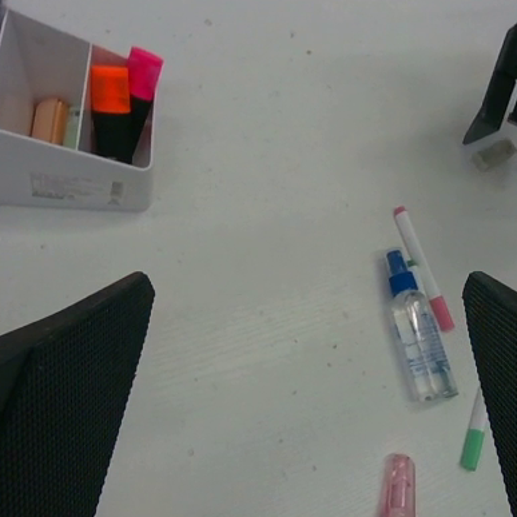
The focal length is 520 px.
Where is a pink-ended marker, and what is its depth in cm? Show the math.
Position in the image: (400, 215)
Opposite edges: (397, 207), (449, 330)
Size in pixels = √((449 − 397)² + (330 − 207)²) = 134 px
Physical size ≈ 12.3 cm
Depth = focal length × physical size / size in pixels = 520 × 12.3 / 134 = 47.7 cm
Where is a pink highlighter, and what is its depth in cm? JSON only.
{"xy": [400, 481], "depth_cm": 39.0}
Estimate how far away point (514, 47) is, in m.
0.468
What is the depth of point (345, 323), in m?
0.442
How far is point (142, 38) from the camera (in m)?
0.501
